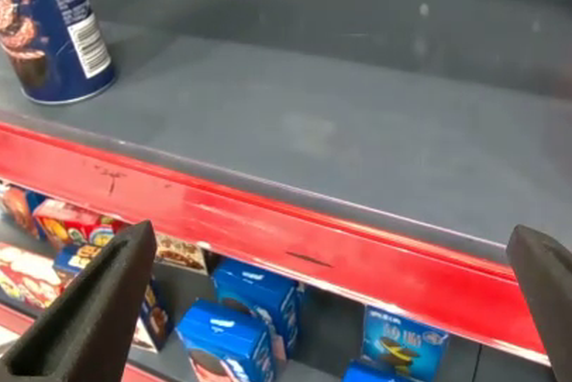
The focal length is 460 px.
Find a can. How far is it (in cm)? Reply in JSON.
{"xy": [51, 50], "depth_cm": 29.6}
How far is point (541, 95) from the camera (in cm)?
29.4
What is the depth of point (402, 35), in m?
0.36
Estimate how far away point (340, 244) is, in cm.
24.5
